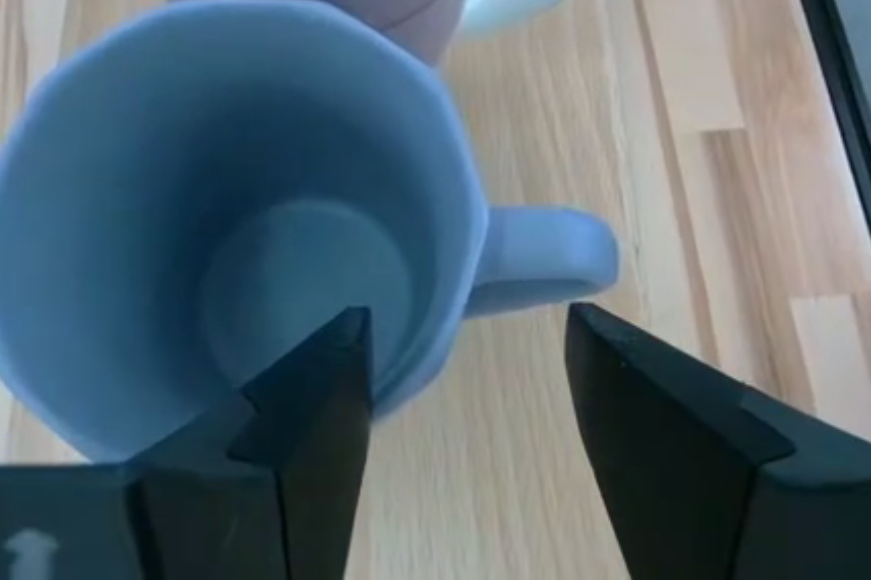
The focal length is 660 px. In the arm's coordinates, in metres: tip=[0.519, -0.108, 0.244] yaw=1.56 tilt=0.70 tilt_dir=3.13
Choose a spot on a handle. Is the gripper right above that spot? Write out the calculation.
Handle: pixel (552, 257)
Spot straight below the gripper: (427, 422)
Offset right in the picture ≈ 0.017 m
Offset up in the picture ≈ 0.016 m
Picture right, in the arm's axes = (cos(yaw), sin(yaw)) = (cos(1.56), sin(1.56)) = (0.011, 1.000)
Picture up, in the arm's axes = (-sin(yaw), cos(yaw)) = (-1.000, 0.011)
Move = offset right × picture right + offset up × picture up = 0.017 × (0.011, 1.000) + 0.016 × (-1.000, 0.011) = (-0.016, 0.017) m
Target = tip + move = (0.519, -0.108) + (-0.016, 0.017) = (0.503, -0.091) m
Length of the move = √((-0.016)² + 0.017²) = 0.023 m
Lined up (within 0.02 m)? 0.023 ≥ 0.02, so no
